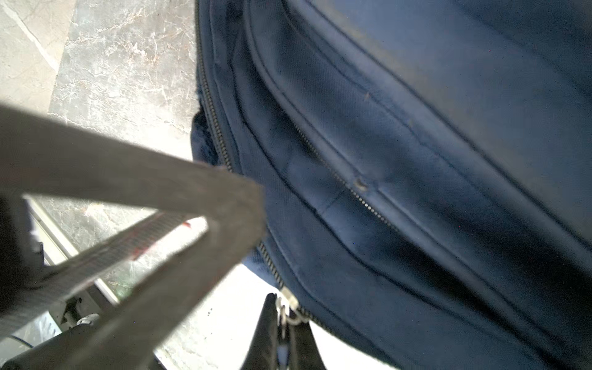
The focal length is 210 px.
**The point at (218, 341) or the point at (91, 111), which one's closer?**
That would be the point at (218, 341).

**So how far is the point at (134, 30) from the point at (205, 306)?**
The distance is about 10.5 inches.

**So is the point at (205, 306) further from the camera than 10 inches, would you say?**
no

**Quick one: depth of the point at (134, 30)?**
About 8.4 inches.

